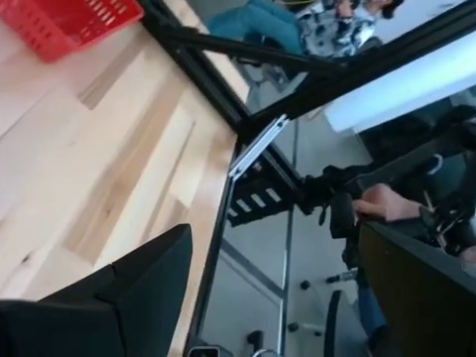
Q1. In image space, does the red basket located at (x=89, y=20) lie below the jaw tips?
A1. No.

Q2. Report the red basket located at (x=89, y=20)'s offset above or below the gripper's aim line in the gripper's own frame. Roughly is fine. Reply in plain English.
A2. Relative to where the jaws point in the wrist view, the red basket is 11 cm up.

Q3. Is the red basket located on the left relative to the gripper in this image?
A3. Yes.

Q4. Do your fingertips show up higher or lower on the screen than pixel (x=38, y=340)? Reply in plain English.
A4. The fingertips are higher in the photo.

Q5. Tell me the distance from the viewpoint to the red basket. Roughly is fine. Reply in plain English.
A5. From where the picture was taken, the red basket is about 41 cm away.

